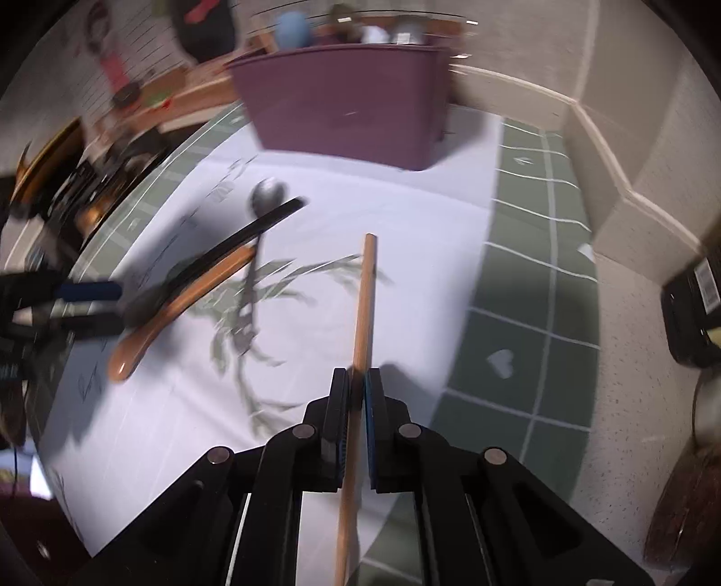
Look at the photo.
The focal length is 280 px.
[request] Quick one: depth of the point at (x=362, y=497)? [inches]
[reply] 4.1 inches from the camera.
[request] How much distance separates the camera from the point at (x=179, y=126)? [inches]
[reply] Estimated at 14.0 inches.
[request] What's the camera depth reading for the point at (x=415, y=537)? [inches]
[reply] Estimated at 3.5 inches.
[request] From this vantage point, how far off is the point at (x=367, y=259)? [inches]
[reply] Estimated at 6.4 inches.
[request] the point at (x=189, y=222) further from lens than the point at (x=539, y=295)
[reply] yes
[request] Report the depth value at the point at (x=564, y=171). [inches]
[reply] I'd say 7.0 inches.
[request] What's the as-the-crow-flies distance from the point at (x=564, y=171) to the point at (x=189, y=222)? [inches]
[reply] Somewhere around 13.4 inches.
